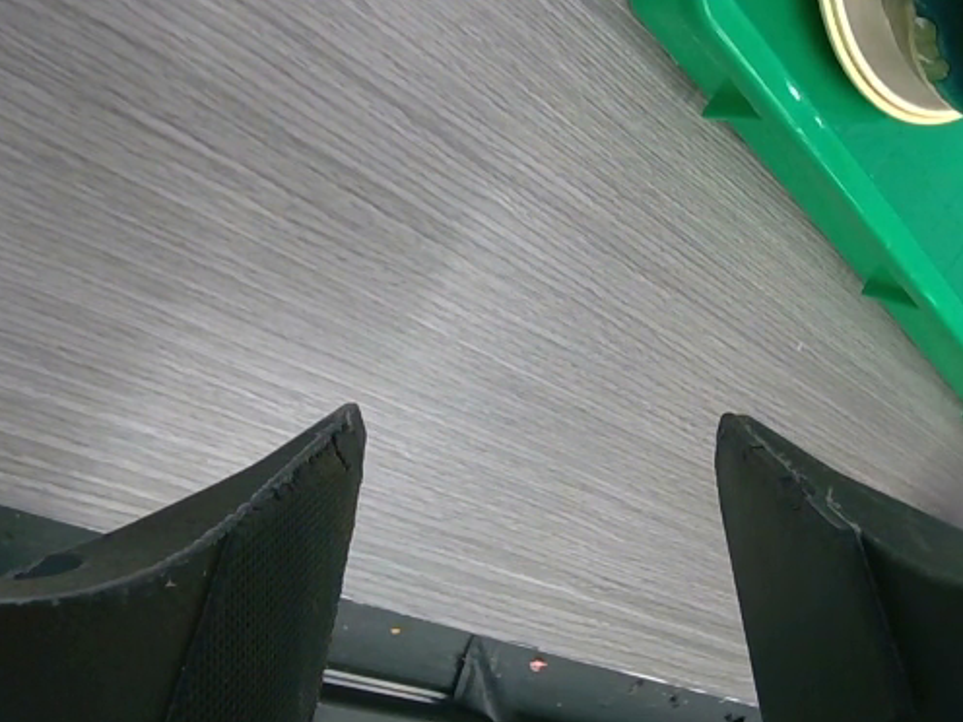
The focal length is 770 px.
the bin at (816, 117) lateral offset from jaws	right: 3.3 inches
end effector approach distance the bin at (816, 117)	4.7 inches
